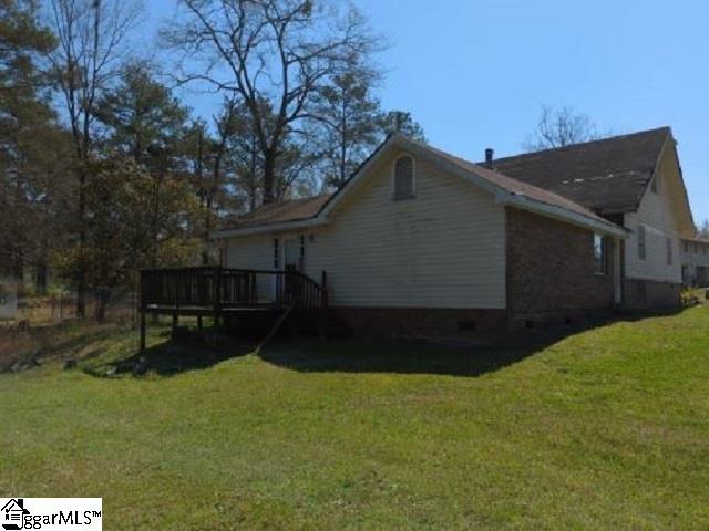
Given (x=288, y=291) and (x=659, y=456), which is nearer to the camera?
(x=659, y=456)

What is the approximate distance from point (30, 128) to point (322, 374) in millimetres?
22507

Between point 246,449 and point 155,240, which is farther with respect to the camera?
point 155,240

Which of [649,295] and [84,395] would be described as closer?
[84,395]

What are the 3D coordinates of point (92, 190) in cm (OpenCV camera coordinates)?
(-990, -283, 2652)

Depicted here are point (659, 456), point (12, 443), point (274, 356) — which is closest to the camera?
point (659, 456)

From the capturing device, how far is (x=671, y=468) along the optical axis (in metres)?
6.25

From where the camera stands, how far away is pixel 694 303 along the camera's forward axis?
25.6 metres

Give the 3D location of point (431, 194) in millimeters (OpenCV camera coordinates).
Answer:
(1763, -1636, 16062)

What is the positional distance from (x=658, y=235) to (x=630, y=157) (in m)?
3.18

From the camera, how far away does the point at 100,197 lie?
26328 mm

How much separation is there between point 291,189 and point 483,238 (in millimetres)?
32095

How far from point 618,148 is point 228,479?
1976 cm

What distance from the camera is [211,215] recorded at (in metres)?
30.7

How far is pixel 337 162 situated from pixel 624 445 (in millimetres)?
35986

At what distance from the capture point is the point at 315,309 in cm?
1847

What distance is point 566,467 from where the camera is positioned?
6.39 metres

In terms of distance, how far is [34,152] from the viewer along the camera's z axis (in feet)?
96.6

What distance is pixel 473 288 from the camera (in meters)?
15.2

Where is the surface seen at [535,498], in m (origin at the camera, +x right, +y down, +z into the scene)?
(1.41, 1.82, 5.47)

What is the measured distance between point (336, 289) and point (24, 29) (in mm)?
17898

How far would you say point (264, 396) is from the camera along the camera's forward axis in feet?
34.1

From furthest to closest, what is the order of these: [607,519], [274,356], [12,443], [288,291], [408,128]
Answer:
[408,128], [288,291], [274,356], [12,443], [607,519]
